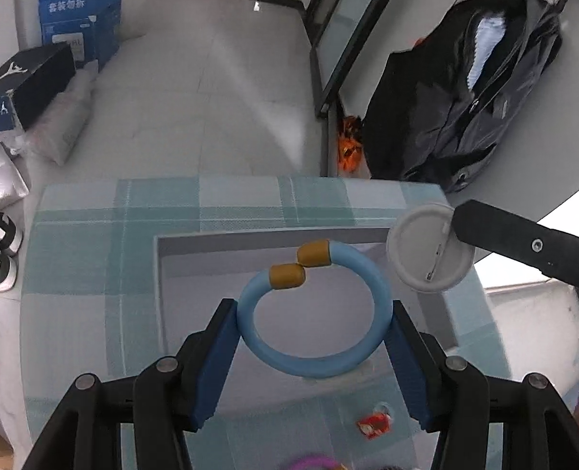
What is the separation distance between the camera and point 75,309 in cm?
16.1

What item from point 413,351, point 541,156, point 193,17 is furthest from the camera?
point 193,17

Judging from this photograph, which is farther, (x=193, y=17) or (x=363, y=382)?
(x=193, y=17)

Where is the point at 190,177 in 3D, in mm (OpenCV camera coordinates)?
(-85, -48, 240)

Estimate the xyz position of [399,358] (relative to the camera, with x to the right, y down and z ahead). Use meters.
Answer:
(0.037, 0.042, 0.089)

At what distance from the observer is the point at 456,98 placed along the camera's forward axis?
341mm

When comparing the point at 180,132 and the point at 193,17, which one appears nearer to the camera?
the point at 180,132

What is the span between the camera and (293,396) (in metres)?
0.181

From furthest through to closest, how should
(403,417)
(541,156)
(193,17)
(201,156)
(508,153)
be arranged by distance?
1. (193,17)
2. (201,156)
3. (508,153)
4. (541,156)
5. (403,417)

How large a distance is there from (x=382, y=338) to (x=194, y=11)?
192.7 cm

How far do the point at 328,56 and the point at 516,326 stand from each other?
4.419 ft

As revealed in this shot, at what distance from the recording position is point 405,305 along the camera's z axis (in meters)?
0.216

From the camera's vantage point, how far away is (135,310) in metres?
0.177

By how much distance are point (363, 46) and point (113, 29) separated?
982 mm

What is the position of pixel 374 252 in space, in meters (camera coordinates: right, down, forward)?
(0.066, 0.014, 0.224)

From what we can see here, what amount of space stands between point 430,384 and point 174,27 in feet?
5.552

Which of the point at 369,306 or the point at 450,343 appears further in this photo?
the point at 369,306

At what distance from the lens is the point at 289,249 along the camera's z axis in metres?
0.194

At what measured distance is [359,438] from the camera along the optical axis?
0.176m

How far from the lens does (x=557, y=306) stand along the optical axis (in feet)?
3.490

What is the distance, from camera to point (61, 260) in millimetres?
172

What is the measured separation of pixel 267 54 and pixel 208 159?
0.770 metres

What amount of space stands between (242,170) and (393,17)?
65.1 cm
